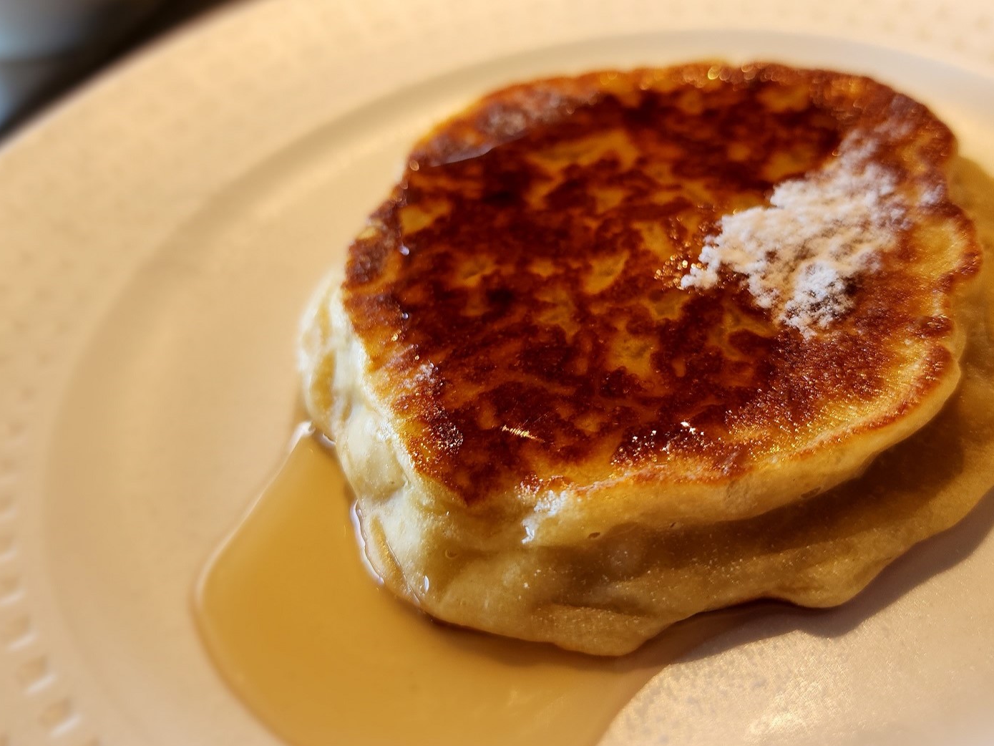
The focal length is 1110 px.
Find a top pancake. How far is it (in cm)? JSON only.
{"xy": [645, 294], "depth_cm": 18.0}
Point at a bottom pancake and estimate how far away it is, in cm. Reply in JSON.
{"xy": [802, 532], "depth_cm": 16.1}
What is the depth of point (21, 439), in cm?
19.8
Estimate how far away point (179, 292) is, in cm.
22.8
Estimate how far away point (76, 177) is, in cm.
24.6
